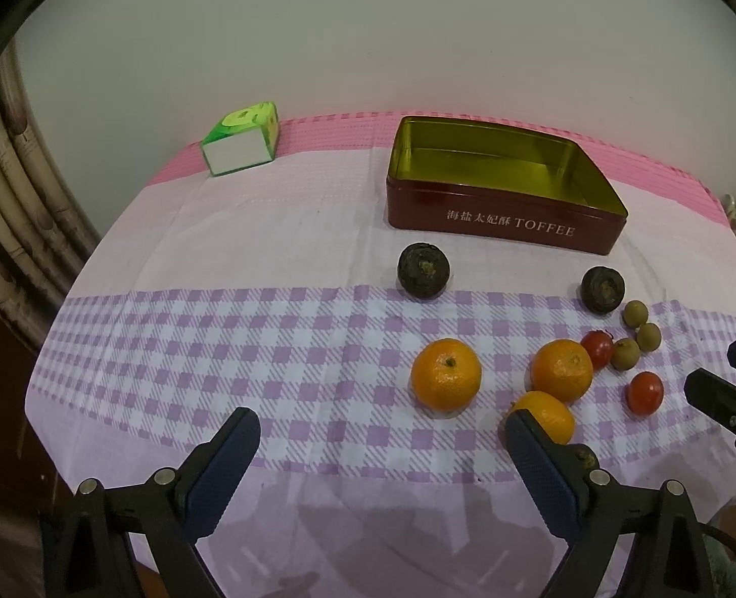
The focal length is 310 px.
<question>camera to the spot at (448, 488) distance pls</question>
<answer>Around 14.1 cm.</answer>
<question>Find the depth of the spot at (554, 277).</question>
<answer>22.1 cm or so.</answer>
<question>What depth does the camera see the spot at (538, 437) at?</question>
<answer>I'd say 7.3 cm.</answer>
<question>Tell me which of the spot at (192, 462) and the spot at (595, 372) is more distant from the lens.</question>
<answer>I think the spot at (595, 372).</answer>
